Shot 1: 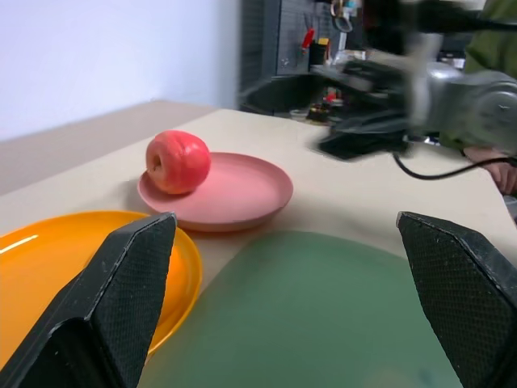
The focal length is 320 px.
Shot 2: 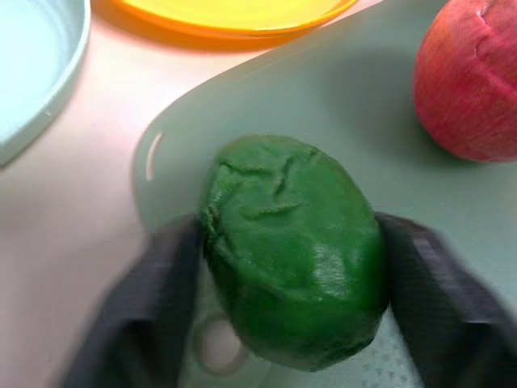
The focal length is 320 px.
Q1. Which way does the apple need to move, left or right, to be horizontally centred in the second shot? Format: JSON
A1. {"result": "left"}

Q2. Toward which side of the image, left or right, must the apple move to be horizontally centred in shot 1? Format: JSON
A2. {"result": "right"}

